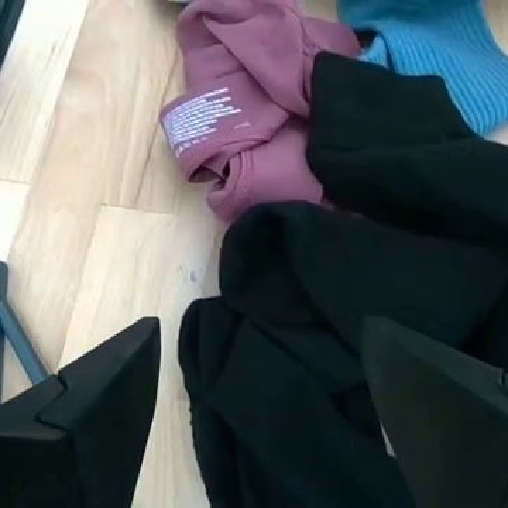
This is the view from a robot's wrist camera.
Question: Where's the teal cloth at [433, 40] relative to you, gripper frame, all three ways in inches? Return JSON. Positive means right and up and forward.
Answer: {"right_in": 4.7, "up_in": 3.2, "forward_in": 7.9}

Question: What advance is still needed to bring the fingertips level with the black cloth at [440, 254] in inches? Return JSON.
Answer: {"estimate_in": 3.7}

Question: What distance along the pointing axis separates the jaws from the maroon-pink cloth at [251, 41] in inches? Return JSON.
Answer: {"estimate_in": 6.8}

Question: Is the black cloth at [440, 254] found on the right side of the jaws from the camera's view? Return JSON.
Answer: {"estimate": true}

